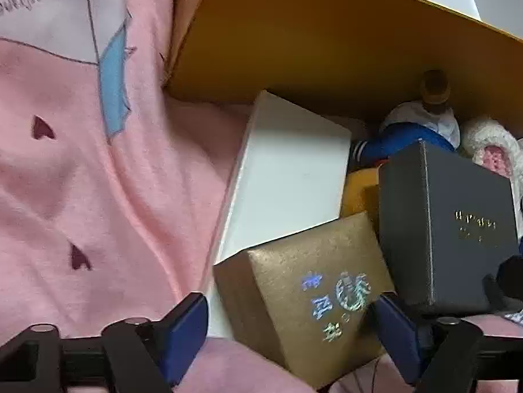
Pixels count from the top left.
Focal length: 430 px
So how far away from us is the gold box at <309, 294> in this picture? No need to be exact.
Close to 15 centimetres.
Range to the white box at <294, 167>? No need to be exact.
Roughly 22 centimetres.
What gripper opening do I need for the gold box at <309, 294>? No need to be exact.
Something like 7 centimetres.
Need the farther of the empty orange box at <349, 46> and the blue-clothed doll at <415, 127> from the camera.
The blue-clothed doll sits farther back.
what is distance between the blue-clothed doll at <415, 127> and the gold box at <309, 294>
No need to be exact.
Just about 13 centimetres.
